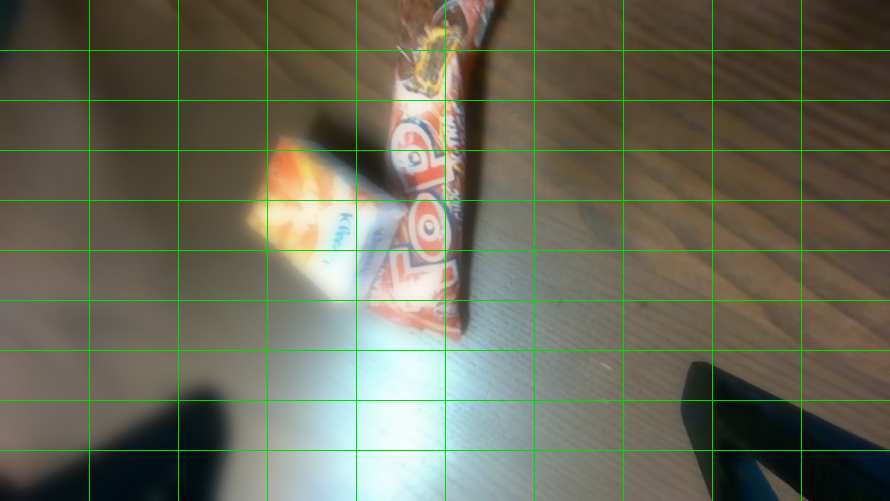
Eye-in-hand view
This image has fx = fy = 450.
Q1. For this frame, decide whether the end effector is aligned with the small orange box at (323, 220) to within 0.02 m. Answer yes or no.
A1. no

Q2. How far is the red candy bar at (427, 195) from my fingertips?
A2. about 0.128 m

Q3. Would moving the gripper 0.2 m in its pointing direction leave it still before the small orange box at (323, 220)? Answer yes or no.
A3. no

